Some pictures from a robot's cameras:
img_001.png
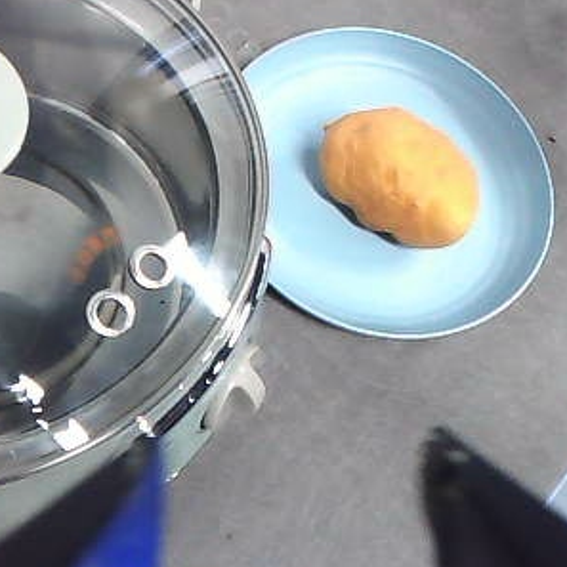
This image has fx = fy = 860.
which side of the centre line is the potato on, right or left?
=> right
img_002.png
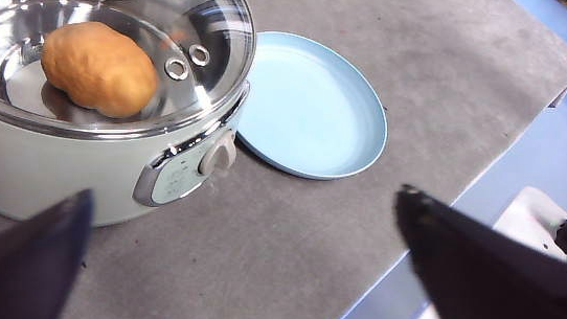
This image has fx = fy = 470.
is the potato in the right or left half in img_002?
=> left
